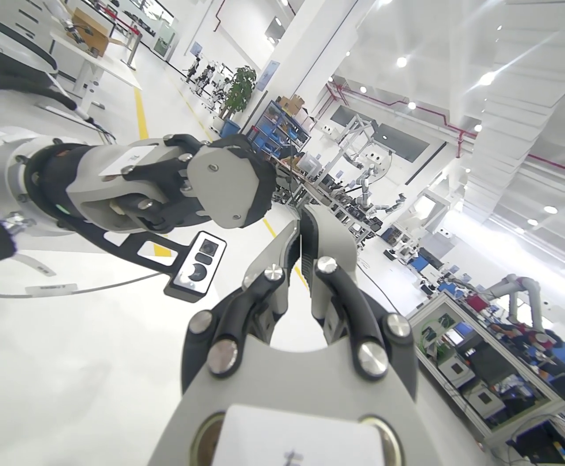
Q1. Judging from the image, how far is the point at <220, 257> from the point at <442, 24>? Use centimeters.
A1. 582.3

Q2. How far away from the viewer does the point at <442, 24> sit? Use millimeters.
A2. 3720

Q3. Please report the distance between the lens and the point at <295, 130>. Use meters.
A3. 4.998

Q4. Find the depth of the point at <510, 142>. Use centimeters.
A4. 392.1

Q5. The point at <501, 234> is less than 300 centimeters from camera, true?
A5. nope

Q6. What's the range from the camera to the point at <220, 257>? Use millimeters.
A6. 217

